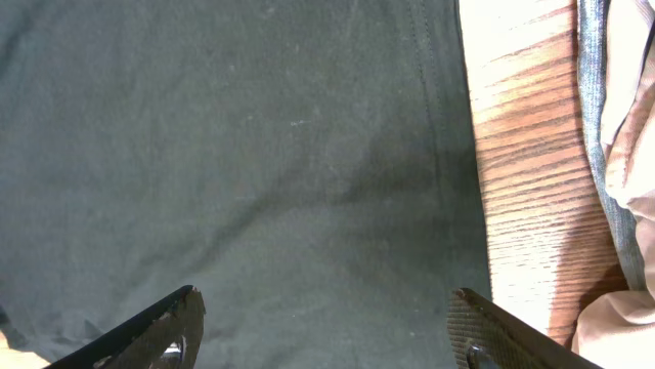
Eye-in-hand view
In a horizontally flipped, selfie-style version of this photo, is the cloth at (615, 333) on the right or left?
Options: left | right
left
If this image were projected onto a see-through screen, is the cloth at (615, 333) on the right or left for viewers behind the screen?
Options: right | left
left
